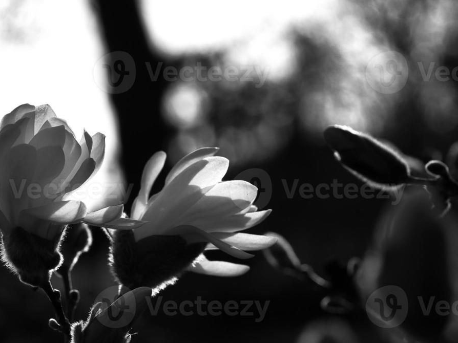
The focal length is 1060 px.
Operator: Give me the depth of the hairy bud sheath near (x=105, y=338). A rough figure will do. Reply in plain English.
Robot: Depth: 32 cm.
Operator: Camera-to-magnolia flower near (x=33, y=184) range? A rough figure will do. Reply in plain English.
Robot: Roughly 32 cm.
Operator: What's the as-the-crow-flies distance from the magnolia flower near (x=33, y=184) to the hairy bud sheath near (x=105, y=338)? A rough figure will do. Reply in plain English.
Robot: approx 5 cm
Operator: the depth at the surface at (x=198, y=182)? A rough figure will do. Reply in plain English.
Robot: The depth is 34 cm.
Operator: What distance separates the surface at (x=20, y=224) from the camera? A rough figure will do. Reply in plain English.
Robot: 34 cm, roughly.
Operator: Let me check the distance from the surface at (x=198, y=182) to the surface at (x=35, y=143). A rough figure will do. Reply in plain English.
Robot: Best guess: 6 cm.
